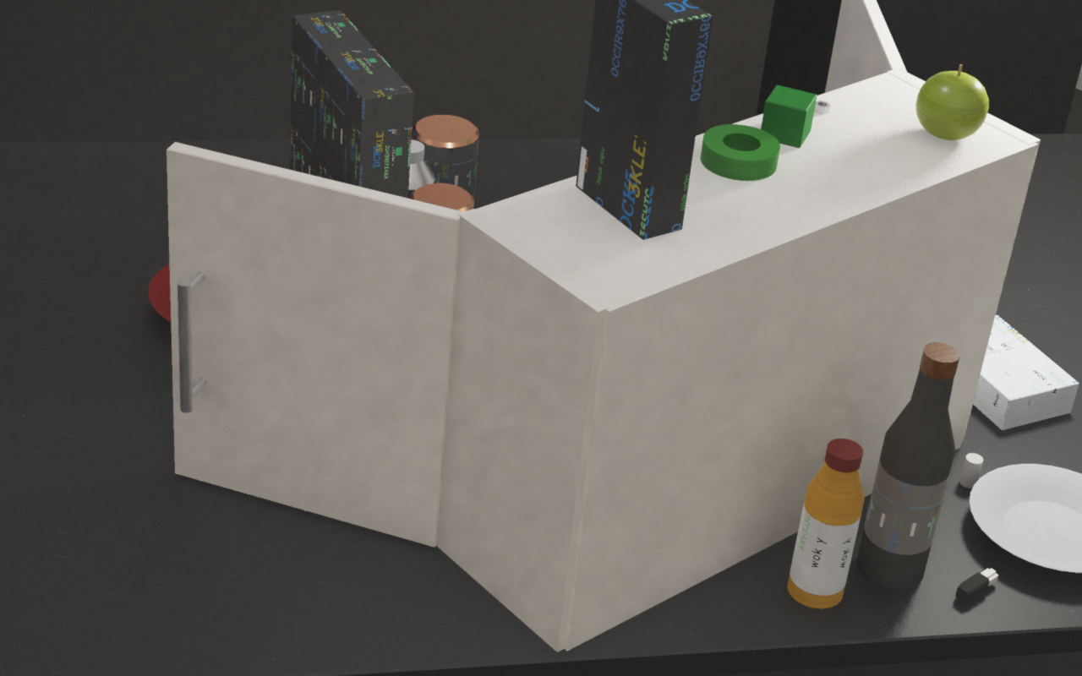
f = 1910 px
1. What distance is the box located at (x=1020, y=381) from the camera at?
[A] 4 feet
[B] 6 feet
[B] 6 feet
2. The nut located at (x=822, y=107) is less than 4 feet from camera, true?
[A] Yes
[B] No
[B] No
3. Depth estimate for point (x=528, y=590), please.
[A] 2 feet
[B] 1 foot
[C] 11 feet
[D] 5 feet
[D] 5 feet
4. If I'm looking through this camera, how far away is point (x=228, y=407)?
[A] 3 feet
[B] 5 feet
[B] 5 feet
5. What's the distance to the cap located at (x=971, y=470) from the camera position?
[A] 13 feet
[B] 6 feet
[C] 57 feet
[D] 27 feet
[B] 6 feet
6. From this vantage point, how far off is point (x=559, y=571)?
[A] 8 feet
[B] 5 feet
[B] 5 feet
7. Find which of point (x=439, y=370) and point (x=452, y=202) lies farther from the camera.
[A] point (x=452, y=202)
[B] point (x=439, y=370)
[A] point (x=452, y=202)
8. For the log: distance between point (x=439, y=370) and the cap located at (x=971, y=470)?
[A] 3 feet
[B] 1 foot
[C] 2 feet
[D] 5 feet
[C] 2 feet
